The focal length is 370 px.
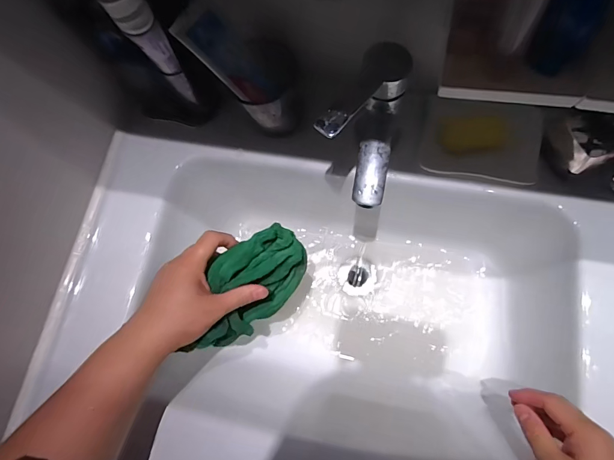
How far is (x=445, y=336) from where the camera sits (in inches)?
20.84

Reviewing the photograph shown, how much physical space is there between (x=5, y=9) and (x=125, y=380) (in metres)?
0.337

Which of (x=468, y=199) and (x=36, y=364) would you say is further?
(x=468, y=199)

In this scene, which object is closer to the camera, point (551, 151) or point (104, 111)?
point (551, 151)

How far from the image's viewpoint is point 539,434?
306mm

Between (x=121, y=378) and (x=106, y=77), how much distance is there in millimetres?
337

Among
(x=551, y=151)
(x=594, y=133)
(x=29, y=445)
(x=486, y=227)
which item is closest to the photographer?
(x=29, y=445)

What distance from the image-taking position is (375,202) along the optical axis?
0.365 m

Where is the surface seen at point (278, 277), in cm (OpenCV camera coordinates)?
(-2.9, 5.1, 40.7)

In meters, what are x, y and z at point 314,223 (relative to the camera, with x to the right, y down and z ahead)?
(0.015, -0.011, 0.576)

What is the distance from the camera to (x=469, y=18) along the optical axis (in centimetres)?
28.3

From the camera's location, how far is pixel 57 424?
0.289 metres

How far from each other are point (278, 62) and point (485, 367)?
46.9 cm

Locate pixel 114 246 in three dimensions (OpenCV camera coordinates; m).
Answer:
(-0.229, 0.020, 0.473)

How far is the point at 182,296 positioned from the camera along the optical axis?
0.349m

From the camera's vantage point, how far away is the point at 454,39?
0.296m

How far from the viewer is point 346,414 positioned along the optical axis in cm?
44.1

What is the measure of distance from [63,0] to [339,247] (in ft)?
1.389

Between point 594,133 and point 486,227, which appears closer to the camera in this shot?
point 594,133

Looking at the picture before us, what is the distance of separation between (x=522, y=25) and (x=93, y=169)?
484 millimetres

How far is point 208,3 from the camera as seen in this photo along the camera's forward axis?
359 mm

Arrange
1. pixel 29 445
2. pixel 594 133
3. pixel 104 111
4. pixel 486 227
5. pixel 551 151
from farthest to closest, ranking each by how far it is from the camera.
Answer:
1. pixel 486 227
2. pixel 104 111
3. pixel 551 151
4. pixel 594 133
5. pixel 29 445

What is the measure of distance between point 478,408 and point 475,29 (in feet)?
1.421
